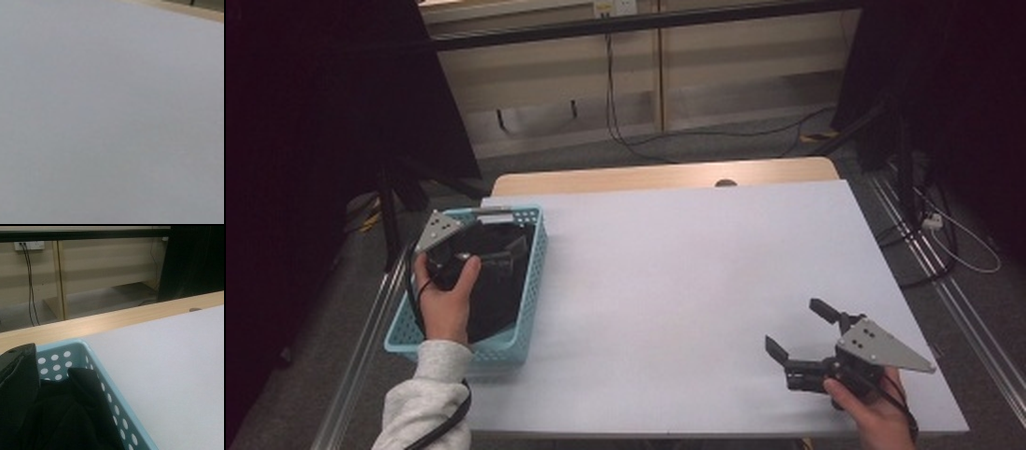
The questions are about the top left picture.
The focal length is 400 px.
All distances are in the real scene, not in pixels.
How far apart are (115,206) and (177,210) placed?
1.21 inches

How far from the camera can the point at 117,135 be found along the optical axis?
0.842ft

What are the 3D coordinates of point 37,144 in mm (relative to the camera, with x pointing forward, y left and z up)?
(242, 46, -20)

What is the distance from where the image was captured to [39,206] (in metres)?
0.20

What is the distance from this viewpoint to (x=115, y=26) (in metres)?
0.42

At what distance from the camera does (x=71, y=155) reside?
23.6 centimetres

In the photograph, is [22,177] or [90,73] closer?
[22,177]

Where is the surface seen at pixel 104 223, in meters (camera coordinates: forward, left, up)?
(0.197, 0.004, -0.053)

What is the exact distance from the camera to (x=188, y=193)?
0.22 m

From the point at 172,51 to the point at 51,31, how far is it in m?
0.12

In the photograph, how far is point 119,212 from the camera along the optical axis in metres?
0.20

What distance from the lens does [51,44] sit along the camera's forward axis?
367 millimetres

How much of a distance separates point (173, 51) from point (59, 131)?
0.537 feet

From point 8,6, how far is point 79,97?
21.6 centimetres

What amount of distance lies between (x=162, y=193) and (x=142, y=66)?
0.486ft

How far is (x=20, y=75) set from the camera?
12.22 inches

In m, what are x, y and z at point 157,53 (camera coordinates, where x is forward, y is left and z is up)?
(0.365, -0.040, 0.053)

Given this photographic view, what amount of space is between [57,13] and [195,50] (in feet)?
0.52

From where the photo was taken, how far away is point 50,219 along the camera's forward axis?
19.4 cm
